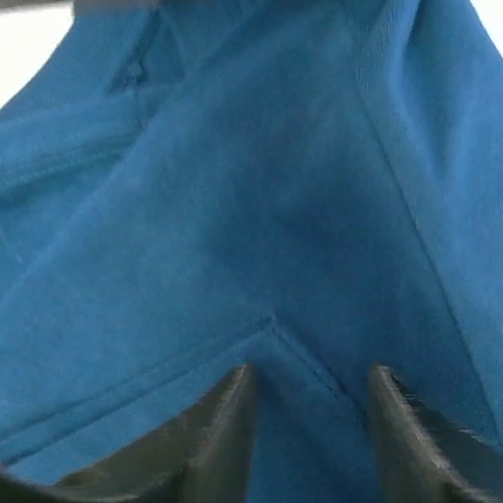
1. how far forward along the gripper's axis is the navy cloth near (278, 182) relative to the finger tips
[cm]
3 cm
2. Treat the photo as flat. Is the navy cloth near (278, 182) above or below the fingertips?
above
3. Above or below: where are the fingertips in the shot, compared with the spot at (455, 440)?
above
